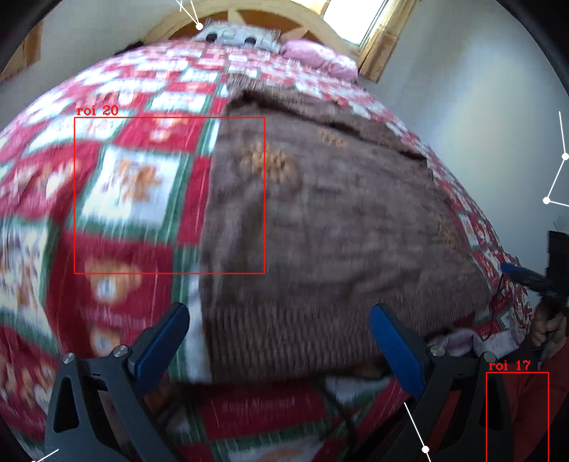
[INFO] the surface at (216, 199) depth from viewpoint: 149 millimetres
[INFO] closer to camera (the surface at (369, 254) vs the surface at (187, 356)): the surface at (187, 356)
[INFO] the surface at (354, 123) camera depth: 390 millimetres
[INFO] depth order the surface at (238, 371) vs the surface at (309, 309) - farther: the surface at (309, 309)
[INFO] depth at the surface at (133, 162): 144 millimetres
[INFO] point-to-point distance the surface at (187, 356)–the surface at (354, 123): 476 millimetres
